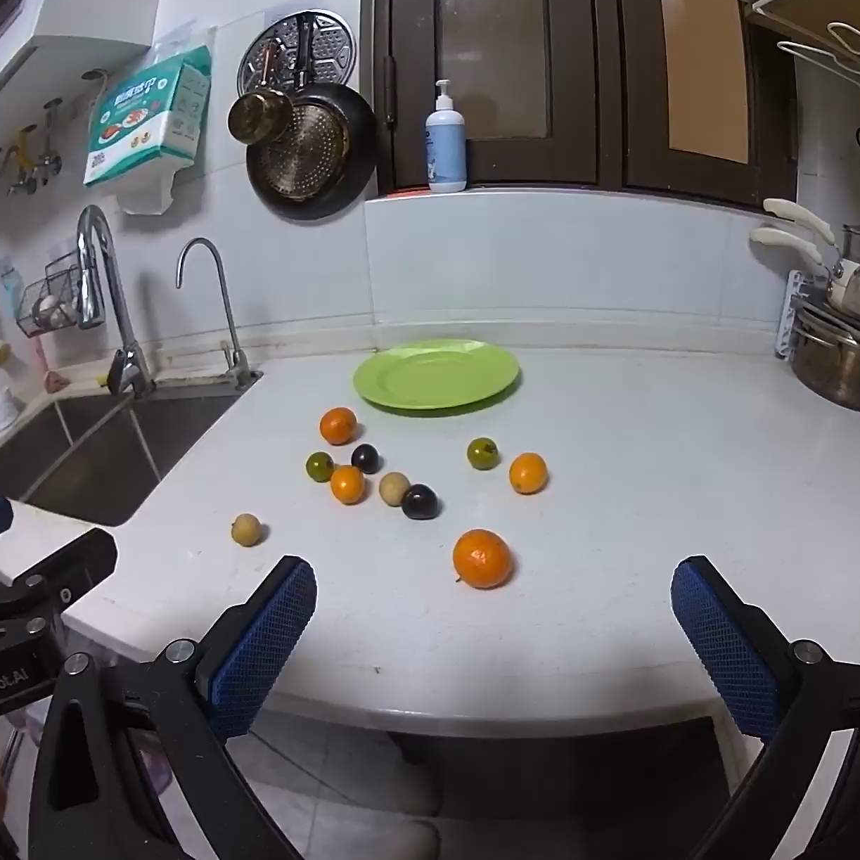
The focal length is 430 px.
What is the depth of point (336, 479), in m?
0.35
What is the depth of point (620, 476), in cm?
38.7
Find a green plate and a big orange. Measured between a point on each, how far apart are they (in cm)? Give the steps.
Green plate: pixel (430, 373), depth ≈ 58.7 cm
Big orange: pixel (481, 556), depth ≈ 27.2 cm
Difference across the image ≈ 17.7 cm
Depth difference = 58.7 - 27.2 = 31.5 cm
Total distance = √(difference across the image² + depth difference²) = √(17.7² + 31.5²) = 36.1 cm
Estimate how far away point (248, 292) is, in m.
0.64
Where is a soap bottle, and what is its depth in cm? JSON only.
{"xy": [446, 157], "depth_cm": 54.2}
